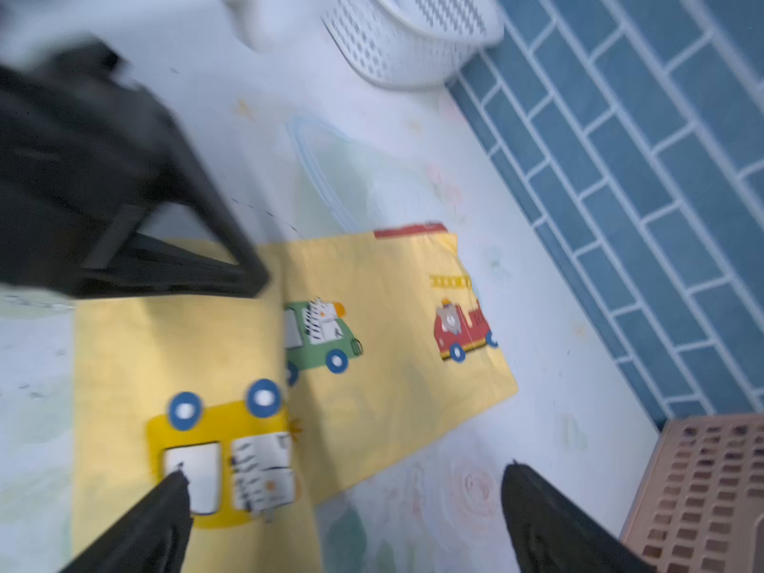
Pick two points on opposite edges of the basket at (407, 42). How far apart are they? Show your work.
Physical size ≈ 21.7 cm
Edge pixels: (336, 44), (496, 44)
Size in pixels = 496 - 336 = 160 px
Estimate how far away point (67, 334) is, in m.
0.20
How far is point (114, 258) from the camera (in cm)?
12.8
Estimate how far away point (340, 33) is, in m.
0.41
